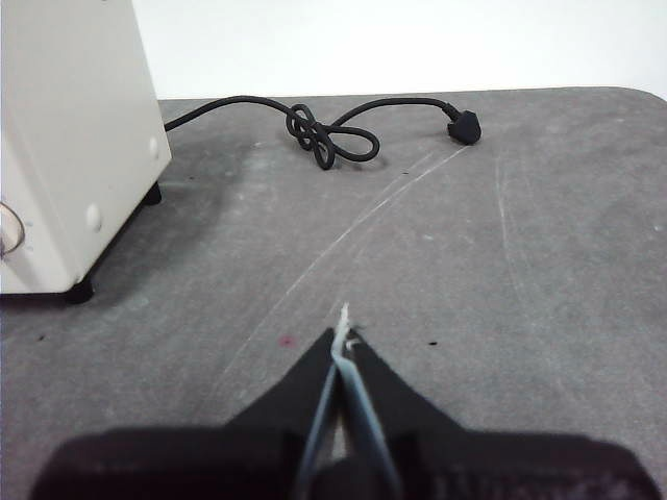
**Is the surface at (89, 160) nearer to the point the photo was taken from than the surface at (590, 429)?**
Nope.

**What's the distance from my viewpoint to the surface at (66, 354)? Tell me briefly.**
Close to 11 inches.

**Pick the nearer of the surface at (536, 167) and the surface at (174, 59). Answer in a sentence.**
The closer one is the surface at (536, 167).

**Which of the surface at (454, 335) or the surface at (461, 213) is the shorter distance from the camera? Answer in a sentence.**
The closer one is the surface at (454, 335).

